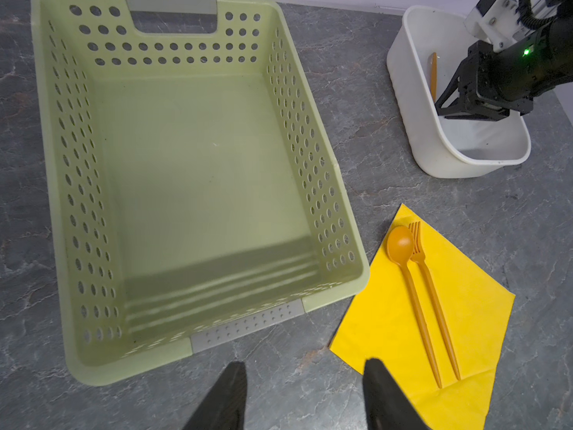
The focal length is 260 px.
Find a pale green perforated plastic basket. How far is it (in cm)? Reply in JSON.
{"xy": [57, 201], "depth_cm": 17.1}
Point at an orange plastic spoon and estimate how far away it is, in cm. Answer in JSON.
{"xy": [399, 243], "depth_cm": 31.8}
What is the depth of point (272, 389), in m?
0.250
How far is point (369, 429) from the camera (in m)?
0.074
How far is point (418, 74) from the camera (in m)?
0.342
